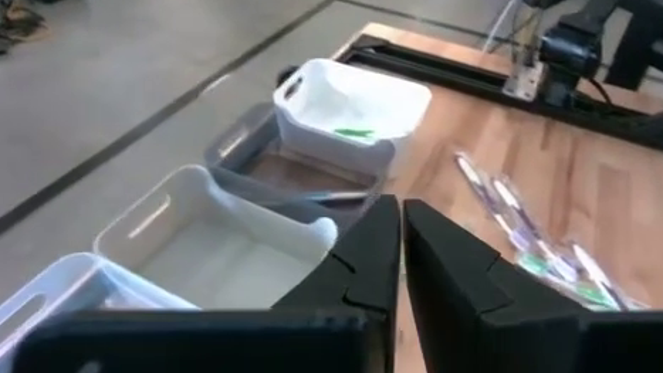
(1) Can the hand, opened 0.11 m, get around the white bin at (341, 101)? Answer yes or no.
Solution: No.
